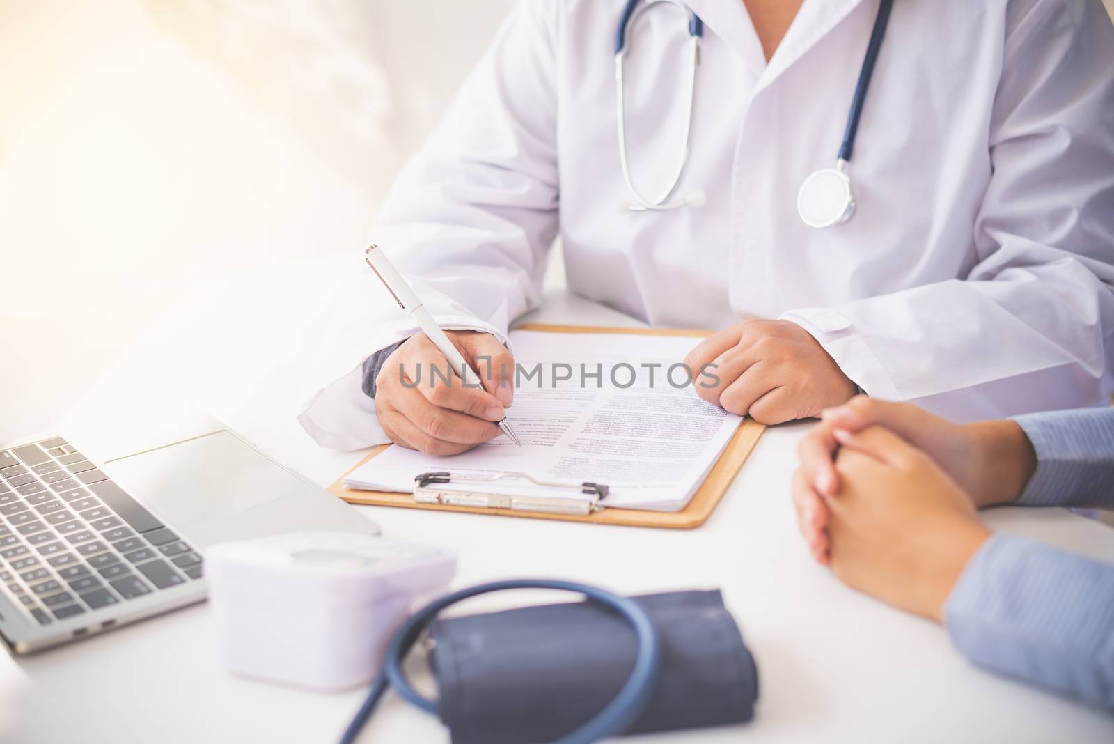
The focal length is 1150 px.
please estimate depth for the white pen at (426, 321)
74 cm
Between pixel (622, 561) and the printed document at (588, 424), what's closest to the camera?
pixel (622, 561)
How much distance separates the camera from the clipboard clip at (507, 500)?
63 cm
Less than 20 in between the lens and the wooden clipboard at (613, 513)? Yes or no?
no
